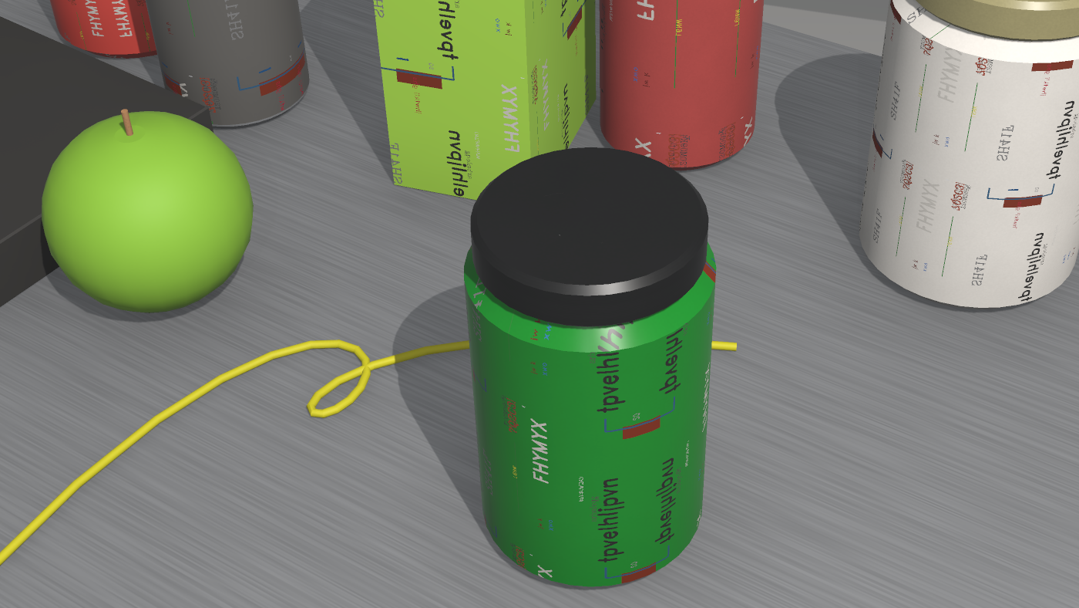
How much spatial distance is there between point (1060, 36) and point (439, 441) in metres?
0.253

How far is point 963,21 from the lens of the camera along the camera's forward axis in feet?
1.708

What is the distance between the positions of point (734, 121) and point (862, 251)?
0.261 ft

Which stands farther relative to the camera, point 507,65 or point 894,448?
point 507,65

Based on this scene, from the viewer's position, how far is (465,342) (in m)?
0.586

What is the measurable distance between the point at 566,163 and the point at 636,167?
0.069ft

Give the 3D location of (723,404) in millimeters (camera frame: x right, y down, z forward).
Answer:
(67, 36, 561)

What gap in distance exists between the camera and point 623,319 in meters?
0.424

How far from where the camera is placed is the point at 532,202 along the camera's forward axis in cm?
44.5

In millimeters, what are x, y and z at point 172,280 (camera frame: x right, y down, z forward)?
(-136, -9, 573)

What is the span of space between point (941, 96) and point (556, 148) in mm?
183

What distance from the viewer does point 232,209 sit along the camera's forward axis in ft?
1.908

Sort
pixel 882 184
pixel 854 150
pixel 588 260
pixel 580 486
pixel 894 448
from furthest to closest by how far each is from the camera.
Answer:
1. pixel 854 150
2. pixel 882 184
3. pixel 894 448
4. pixel 580 486
5. pixel 588 260

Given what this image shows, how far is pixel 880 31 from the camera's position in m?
2.446

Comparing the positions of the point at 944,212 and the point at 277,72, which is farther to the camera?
the point at 277,72

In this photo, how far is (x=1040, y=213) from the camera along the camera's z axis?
56.0cm

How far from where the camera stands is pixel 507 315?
1.425 ft

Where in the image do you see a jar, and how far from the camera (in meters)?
[590, 362], 0.429 meters
